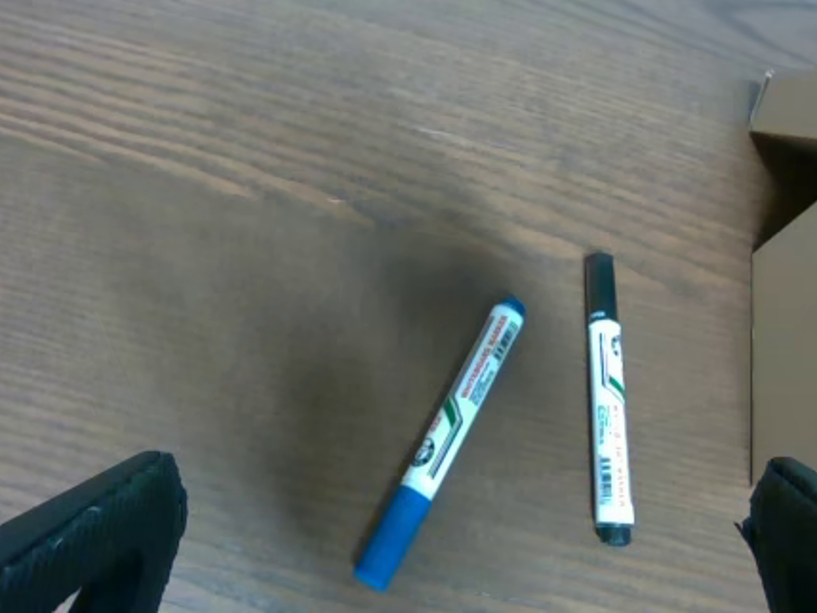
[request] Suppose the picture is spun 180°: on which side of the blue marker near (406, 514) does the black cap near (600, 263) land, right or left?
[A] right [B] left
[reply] [B]
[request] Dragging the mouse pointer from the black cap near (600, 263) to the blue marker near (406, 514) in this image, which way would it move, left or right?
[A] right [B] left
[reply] [B]
